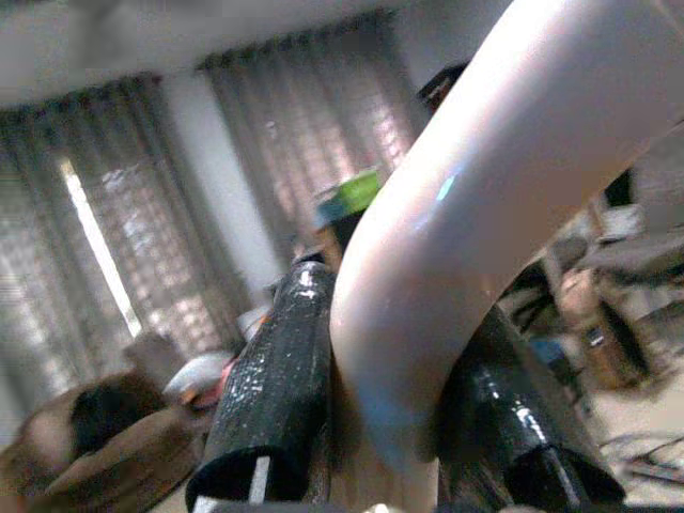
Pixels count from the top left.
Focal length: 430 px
Q: need distance the point at 316,298 to the point at 398,340
In centimeters, please.
A: Approx. 2 cm.
Q: Please tell me the depth of the point at 531,254 as seen from the camera. In centimeters, please.
A: Approx. 6 cm.
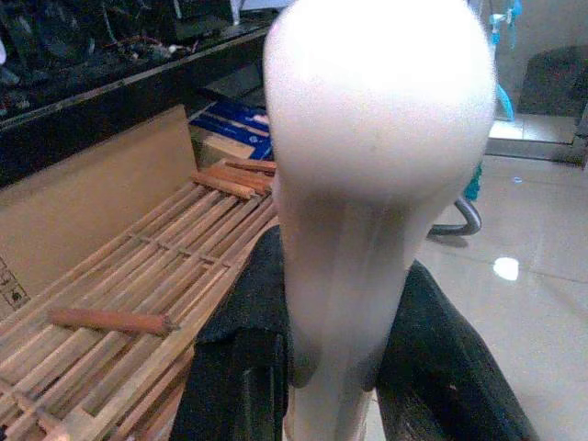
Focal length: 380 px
Q: need distance the point at 130,44 to the point at 186,224
In centimeters, please.
A: Approx. 42 cm.
Q: Please tell me the depth of the point at 130,44 as seen from the camera. In centimeters, please.
A: Approx. 80 cm.
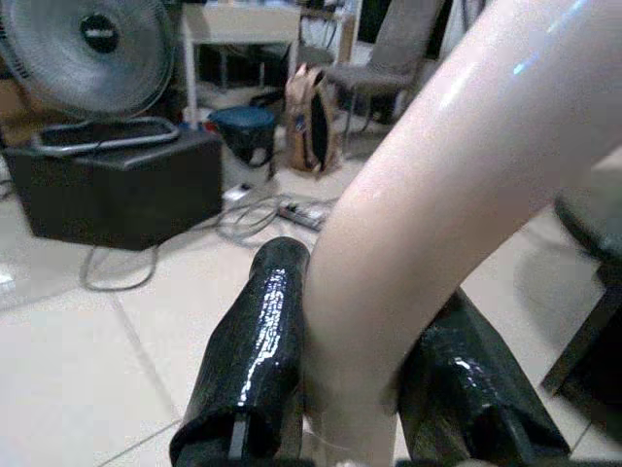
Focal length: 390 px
Q: need distance the point at 68,286 to the point at 150,41
In centimeters, please.
A: Approx. 67 cm.
Q: Please tell me the depth of the point at 94,274 as seen from the camera. In centimeters, please.
A: Approx. 104 cm.
